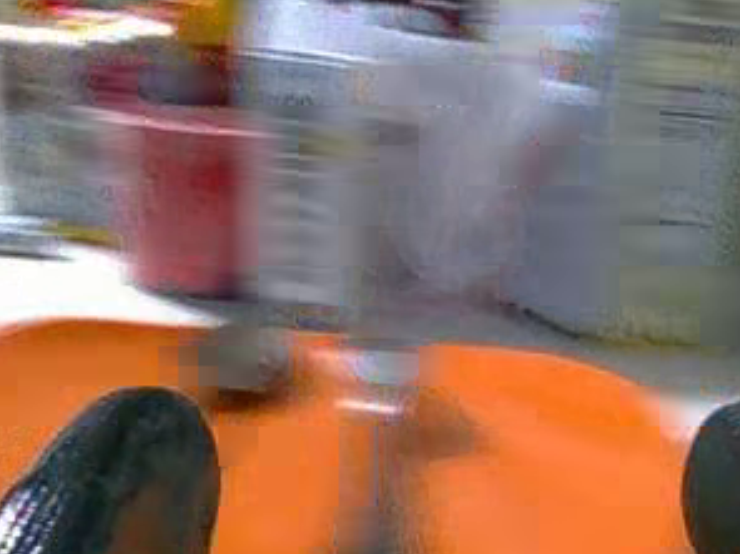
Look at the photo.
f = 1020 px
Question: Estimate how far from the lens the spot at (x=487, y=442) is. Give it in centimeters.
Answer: 31.0

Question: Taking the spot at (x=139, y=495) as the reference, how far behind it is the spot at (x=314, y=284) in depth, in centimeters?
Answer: 36.8

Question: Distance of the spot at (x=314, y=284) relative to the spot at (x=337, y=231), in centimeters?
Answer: 2.7

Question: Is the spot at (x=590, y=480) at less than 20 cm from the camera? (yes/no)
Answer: no

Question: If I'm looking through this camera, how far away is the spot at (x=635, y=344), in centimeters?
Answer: 45.8

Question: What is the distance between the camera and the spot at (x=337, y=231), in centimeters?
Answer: 43.3

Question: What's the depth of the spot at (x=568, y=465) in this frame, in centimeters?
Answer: 28.9

